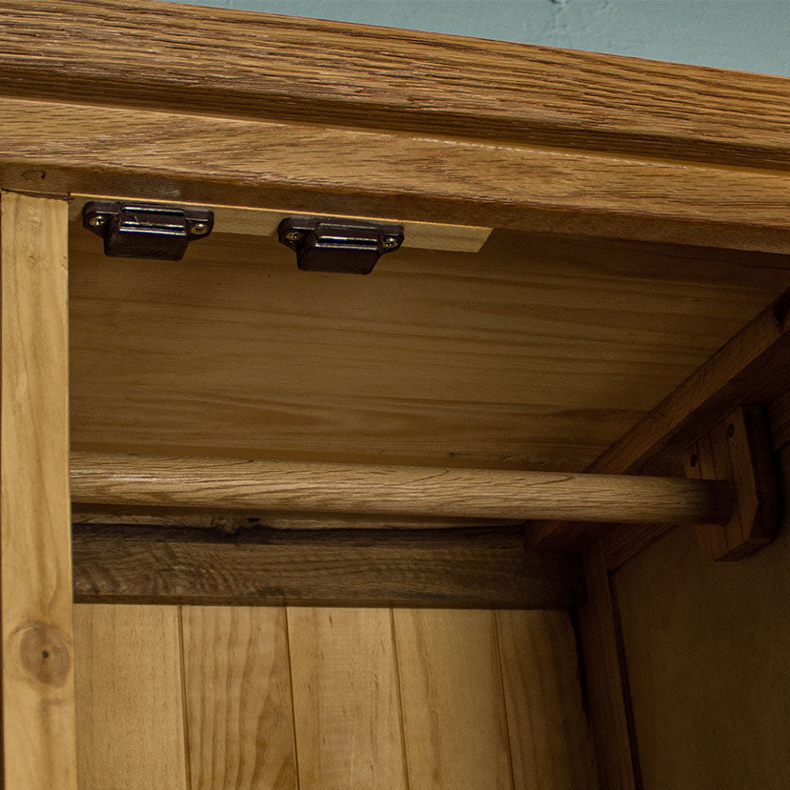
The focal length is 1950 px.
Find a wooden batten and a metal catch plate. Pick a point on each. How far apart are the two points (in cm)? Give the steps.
Wooden batten: pixel (390, 489), depth ≈ 102.1 cm
Metal catch plate: pixel (146, 229), depth ≈ 80.7 cm
Difference in the image plane ≈ 14.9 cm
Depth difference = 102.1 - 80.7 = 21.4 cm
Straight-line distance = √(difference in the image plane² + depth difference²) = √(14.9² + 21.4²) = 26.1 cm
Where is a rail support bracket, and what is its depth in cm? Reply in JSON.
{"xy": [747, 478], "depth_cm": 107.8}
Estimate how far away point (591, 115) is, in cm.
82.3
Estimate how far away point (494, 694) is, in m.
1.215
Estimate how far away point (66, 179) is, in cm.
78.9
